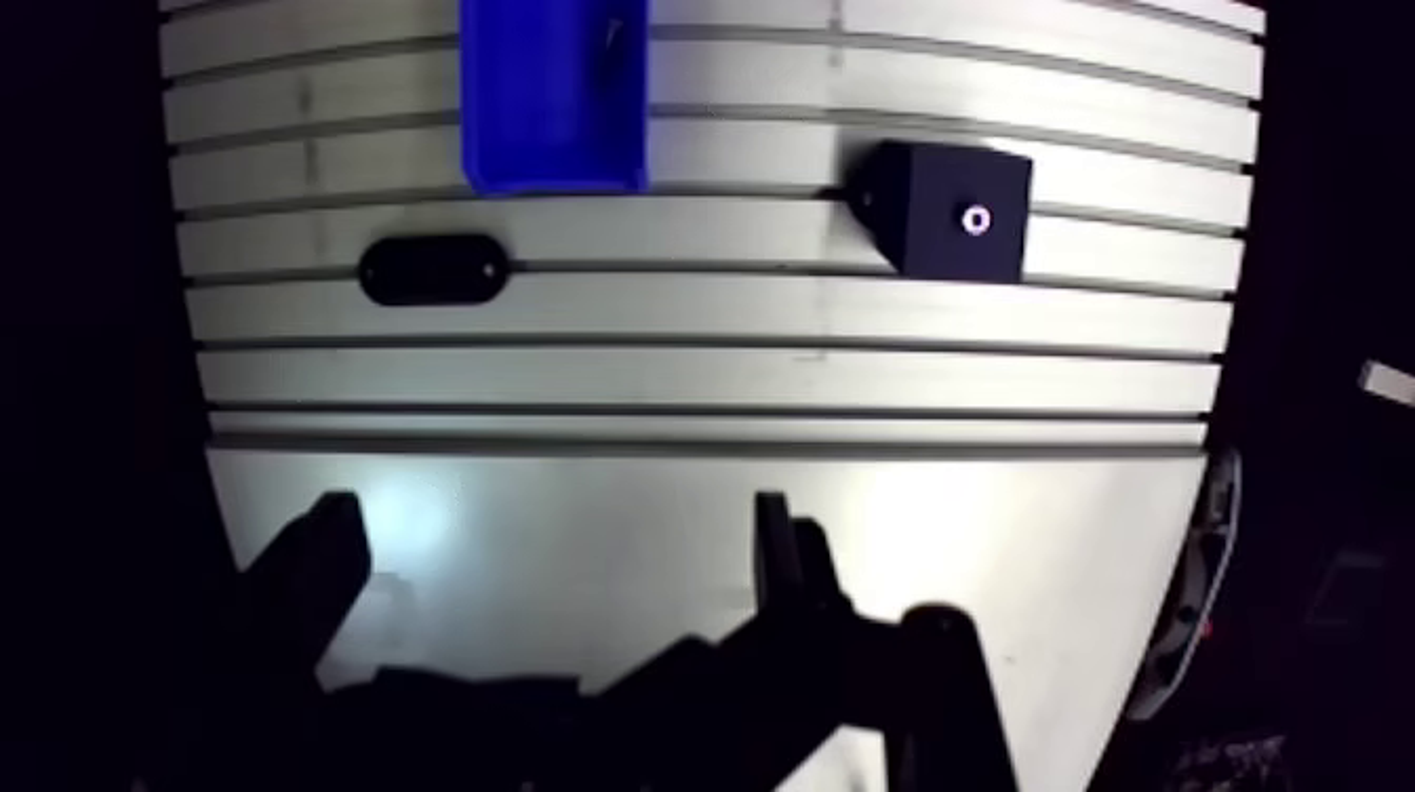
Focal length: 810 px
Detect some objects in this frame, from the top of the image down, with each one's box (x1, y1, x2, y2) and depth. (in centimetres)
blue plastic bin: [461, 0, 649, 196]; 46.5 cm
small black part: [844, 141, 1032, 284]; 42.5 cm
small white ring: [960, 204, 992, 236]; 42.9 cm
black oval plastic part: [358, 234, 510, 305]; 49.6 cm

